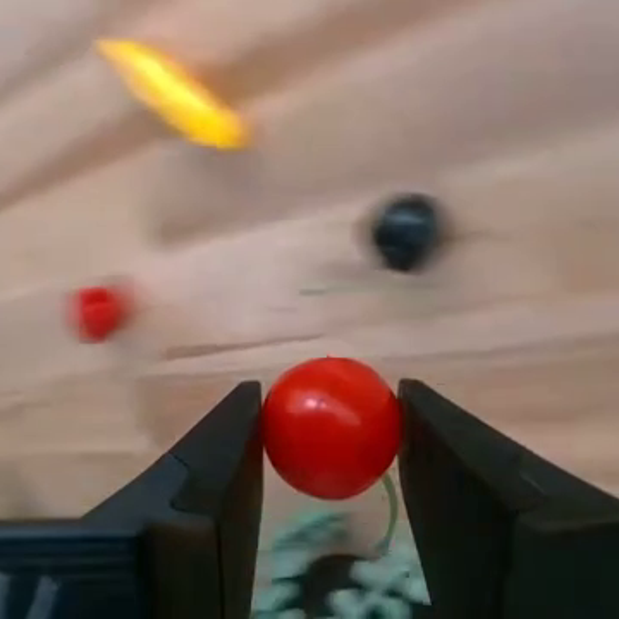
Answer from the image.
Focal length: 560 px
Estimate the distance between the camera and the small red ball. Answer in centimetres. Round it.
Roughly 9 cm.

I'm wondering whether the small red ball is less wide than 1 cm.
no

